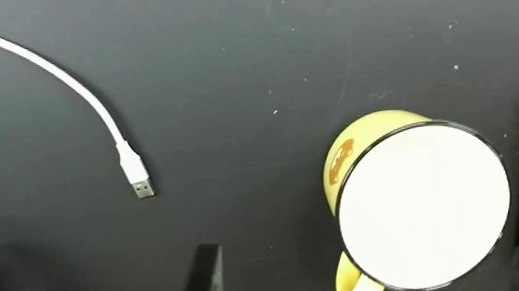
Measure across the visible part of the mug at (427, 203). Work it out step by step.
Physical size ≈ 9.5 cm
Endpoints: (333, 215), (508, 194)
Size in the image = √((508 − 333)² + (215 − 194)²) = 176 px
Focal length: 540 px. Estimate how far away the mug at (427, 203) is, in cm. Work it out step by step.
Distance = focal length × physical size ÷ size in the image = 540 × 9.5 ÷ 176 = 29.1 cm
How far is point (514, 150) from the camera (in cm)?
37.4
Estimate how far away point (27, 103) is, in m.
0.348
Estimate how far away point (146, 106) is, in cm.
35.3
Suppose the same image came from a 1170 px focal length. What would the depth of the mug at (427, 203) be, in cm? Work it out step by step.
Distance = focal length × physical size ÷ size in the image = 1170 × 9.5 ÷ 176 = 63.2 cm
